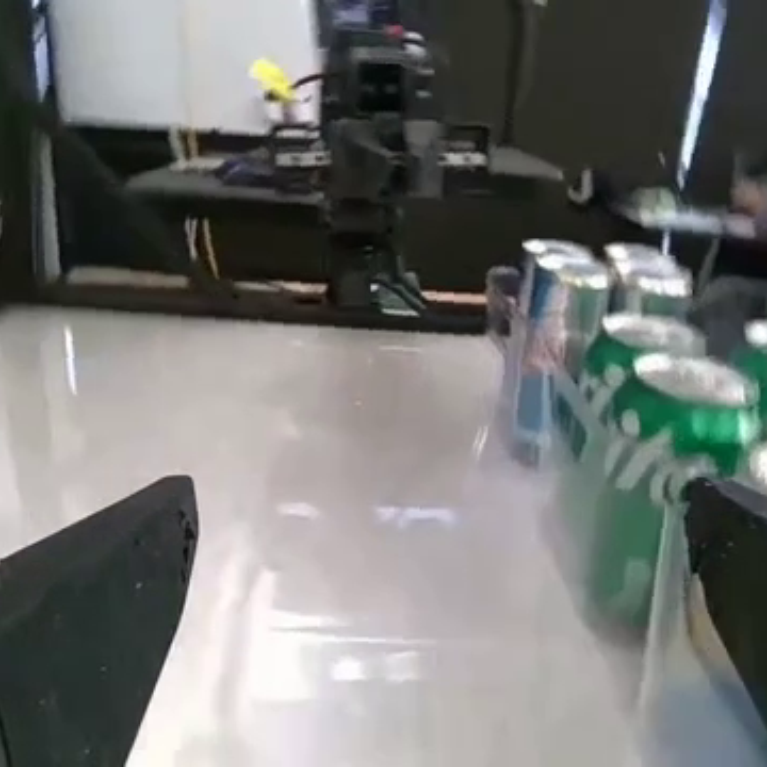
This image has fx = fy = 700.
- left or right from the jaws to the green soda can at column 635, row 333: right
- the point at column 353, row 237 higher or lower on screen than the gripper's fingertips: higher
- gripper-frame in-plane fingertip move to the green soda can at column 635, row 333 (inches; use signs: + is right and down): (5, 2)
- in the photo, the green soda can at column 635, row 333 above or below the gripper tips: above
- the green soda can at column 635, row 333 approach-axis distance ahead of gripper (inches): 11
